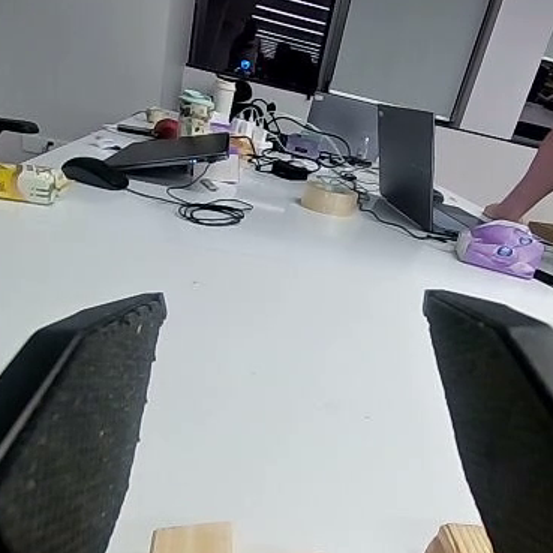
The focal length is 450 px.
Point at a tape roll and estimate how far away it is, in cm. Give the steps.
Pixel: (327, 197)
Edges: (304, 192), (357, 203)
Size in pixels = √((357 − 304)² + (203 − 192)²) = 54 px
Actual size ≈ 10.8 cm
Depth = focal length × actual size / size in pixels = 450 × 10.8 / 54 = 90.0 cm
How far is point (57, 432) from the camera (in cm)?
6.1
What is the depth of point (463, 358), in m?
0.083
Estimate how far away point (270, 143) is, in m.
1.488
